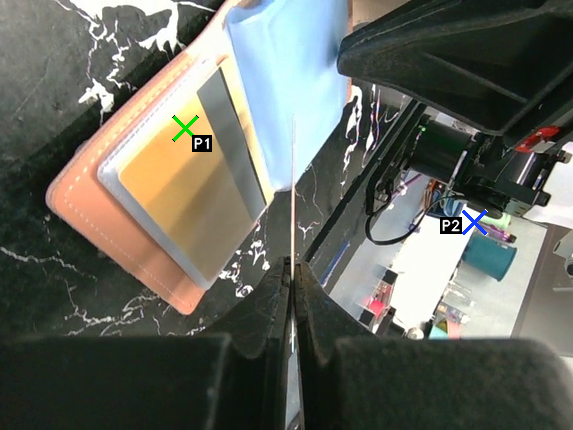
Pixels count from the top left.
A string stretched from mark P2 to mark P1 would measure 267.9 cm.
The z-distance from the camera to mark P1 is 12.2 cm.
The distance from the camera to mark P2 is 248.6 cm.
